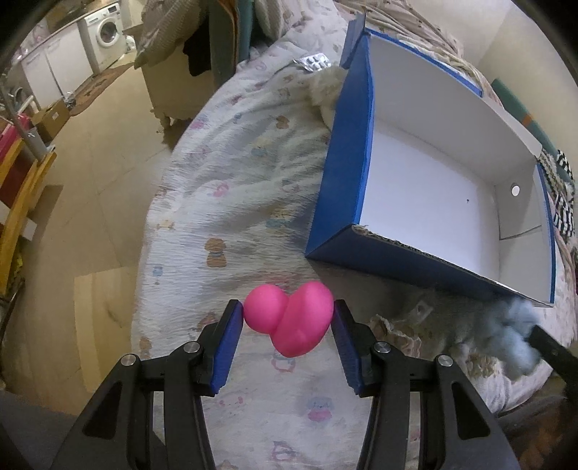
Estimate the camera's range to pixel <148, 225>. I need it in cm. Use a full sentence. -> Along the camera's viewing axis, pixel <148, 225> is 21cm out.
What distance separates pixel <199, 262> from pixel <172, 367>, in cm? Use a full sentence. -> The straight-line distance between pixel <199, 262> and pixel <172, 367> is 14cm.
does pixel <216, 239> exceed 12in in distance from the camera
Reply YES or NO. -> NO
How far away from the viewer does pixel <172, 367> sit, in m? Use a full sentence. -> Along the camera's viewing axis, pixel <172, 367> is 0.06m out.
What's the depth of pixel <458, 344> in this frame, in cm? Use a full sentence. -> From the viewpoint of this photo, pixel <458, 344> is 20cm away.
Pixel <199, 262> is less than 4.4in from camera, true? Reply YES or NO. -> NO
